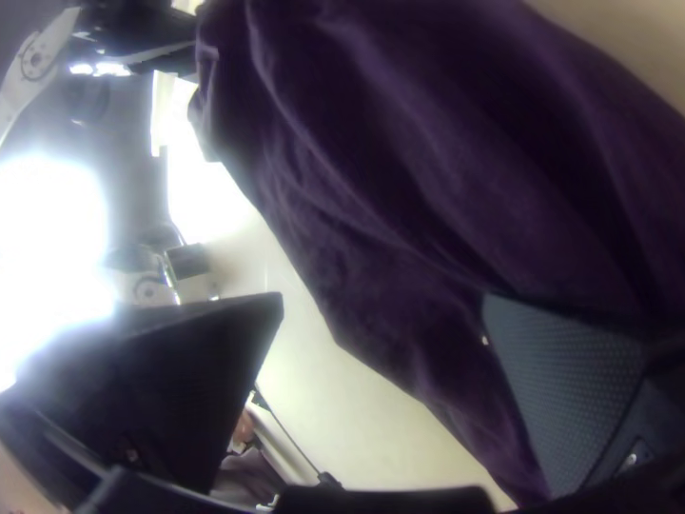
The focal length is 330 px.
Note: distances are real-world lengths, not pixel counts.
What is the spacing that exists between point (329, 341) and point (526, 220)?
17.4 cm

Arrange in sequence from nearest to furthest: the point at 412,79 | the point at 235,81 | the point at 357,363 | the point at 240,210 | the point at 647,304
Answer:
the point at 647,304 < the point at 412,79 < the point at 235,81 < the point at 357,363 < the point at 240,210

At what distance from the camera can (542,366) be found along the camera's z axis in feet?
0.22

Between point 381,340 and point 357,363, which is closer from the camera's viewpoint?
point 381,340

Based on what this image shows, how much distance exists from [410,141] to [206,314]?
0.08 meters

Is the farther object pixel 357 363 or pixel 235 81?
pixel 357 363

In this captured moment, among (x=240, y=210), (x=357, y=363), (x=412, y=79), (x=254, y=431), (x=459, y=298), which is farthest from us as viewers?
(x=254, y=431)

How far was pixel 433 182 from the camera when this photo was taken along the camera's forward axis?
3.75 inches

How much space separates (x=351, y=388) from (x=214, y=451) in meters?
0.16

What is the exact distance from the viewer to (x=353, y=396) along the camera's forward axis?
226 millimetres

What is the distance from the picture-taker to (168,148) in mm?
541

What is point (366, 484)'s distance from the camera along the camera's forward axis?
0.27 m

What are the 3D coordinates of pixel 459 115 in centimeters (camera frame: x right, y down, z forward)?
(3.2, -3.9, 8.1)

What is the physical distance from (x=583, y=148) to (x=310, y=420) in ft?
1.10

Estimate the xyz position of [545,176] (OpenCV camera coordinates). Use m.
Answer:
(0.054, -0.020, 0.073)

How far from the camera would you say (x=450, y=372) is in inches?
4.43

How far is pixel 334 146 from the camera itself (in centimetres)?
11.4

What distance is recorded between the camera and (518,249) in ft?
0.27

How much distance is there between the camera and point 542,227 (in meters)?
0.07

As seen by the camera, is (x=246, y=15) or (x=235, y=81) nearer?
(x=246, y=15)

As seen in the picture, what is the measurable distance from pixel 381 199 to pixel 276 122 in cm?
7.6

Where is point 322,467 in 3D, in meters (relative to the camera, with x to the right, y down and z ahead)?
(-0.035, 0.269, 0.354)

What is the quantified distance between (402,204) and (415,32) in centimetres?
5.7
